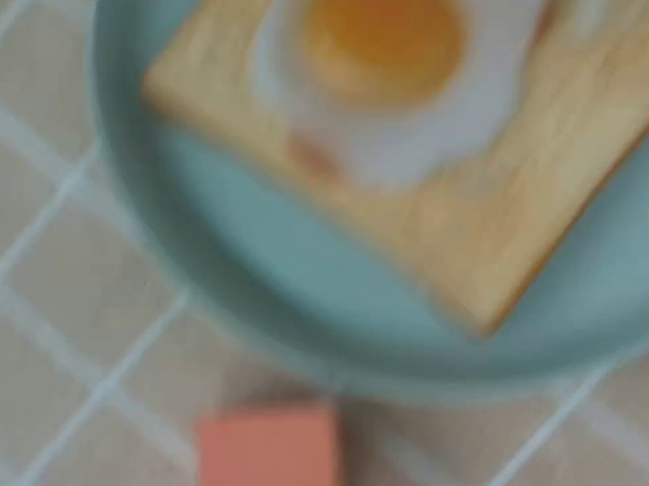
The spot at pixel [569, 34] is 1.9 cm above the table.
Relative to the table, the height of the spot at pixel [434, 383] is 1.6 cm.
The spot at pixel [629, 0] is 1.9 cm above the table.
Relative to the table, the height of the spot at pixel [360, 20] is 2.6 cm.
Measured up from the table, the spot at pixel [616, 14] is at 1.9 cm.
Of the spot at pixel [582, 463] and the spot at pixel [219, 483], the spot at pixel [219, 483] is higher.
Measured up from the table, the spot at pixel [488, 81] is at 2.0 cm.
